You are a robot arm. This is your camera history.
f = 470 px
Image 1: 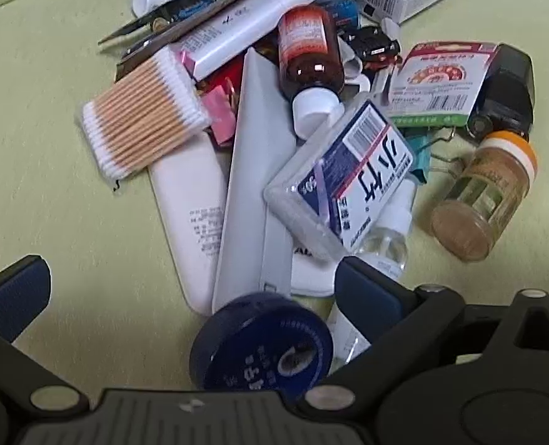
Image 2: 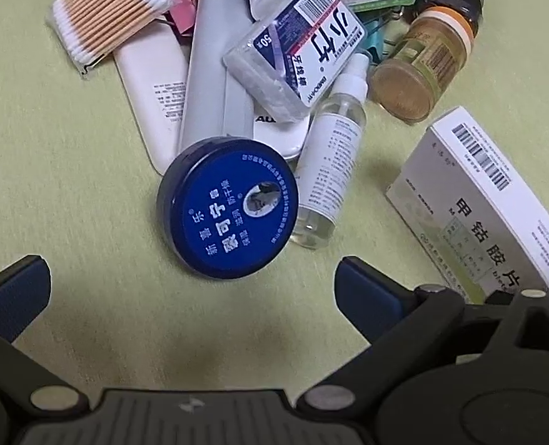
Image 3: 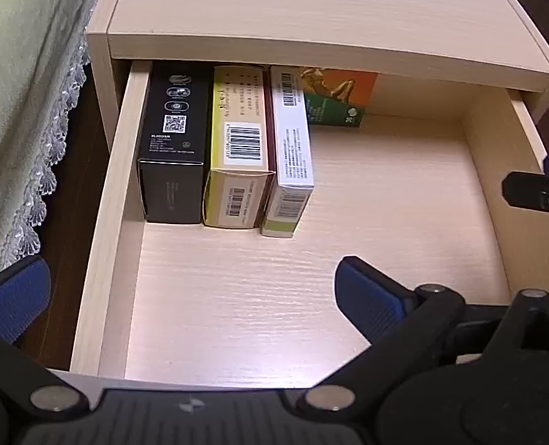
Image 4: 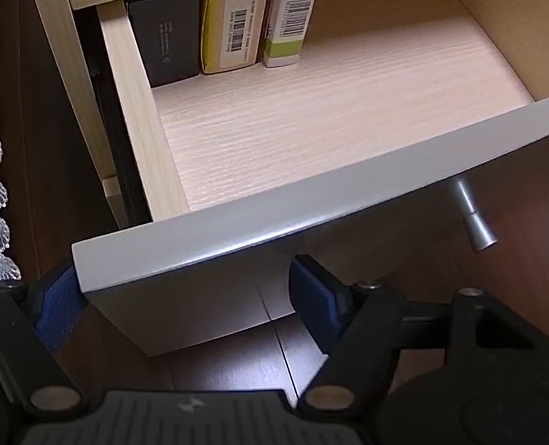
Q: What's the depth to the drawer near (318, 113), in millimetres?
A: 312
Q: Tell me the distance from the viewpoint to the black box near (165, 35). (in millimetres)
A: 259
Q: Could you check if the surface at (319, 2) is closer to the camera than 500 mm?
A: yes
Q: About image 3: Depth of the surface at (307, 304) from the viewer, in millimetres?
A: 348
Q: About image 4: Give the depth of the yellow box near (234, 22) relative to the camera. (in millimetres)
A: 272
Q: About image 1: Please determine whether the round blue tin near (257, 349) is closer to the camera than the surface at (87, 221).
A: yes
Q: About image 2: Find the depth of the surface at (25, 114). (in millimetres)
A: 256
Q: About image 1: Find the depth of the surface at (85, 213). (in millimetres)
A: 272
